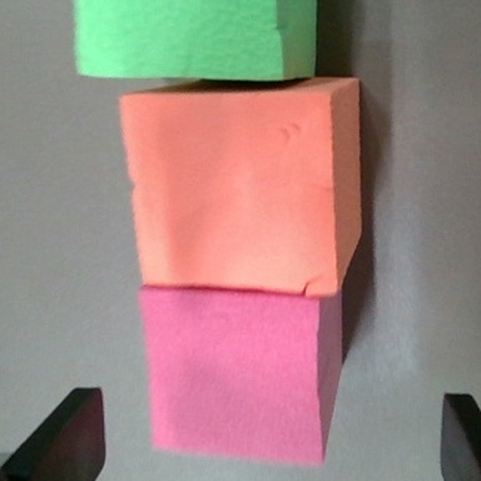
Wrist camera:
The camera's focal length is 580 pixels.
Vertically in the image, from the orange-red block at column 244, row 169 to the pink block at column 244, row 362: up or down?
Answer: down
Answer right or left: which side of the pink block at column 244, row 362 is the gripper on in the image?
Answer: right
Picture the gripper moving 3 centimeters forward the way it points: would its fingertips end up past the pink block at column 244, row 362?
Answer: Yes.
